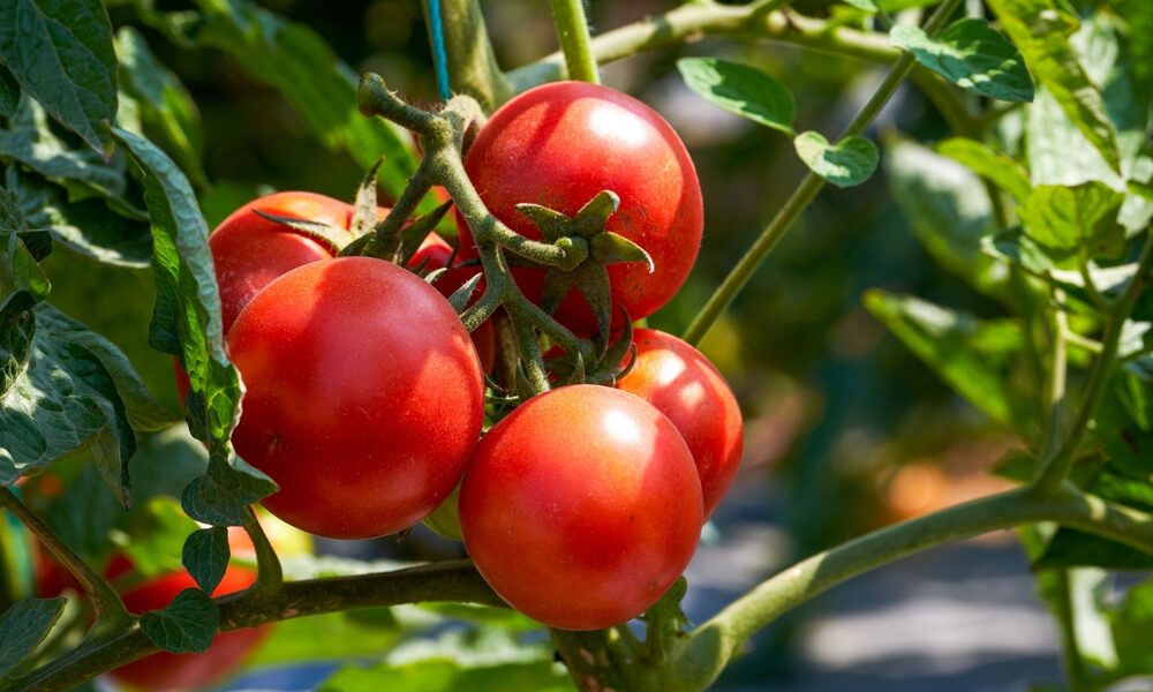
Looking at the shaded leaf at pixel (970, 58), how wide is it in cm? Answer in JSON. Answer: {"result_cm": 2}
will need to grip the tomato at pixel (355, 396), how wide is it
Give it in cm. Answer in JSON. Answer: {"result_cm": 7}
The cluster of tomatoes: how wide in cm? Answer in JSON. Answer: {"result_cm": 13}
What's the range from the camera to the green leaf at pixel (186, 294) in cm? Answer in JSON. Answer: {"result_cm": 48}
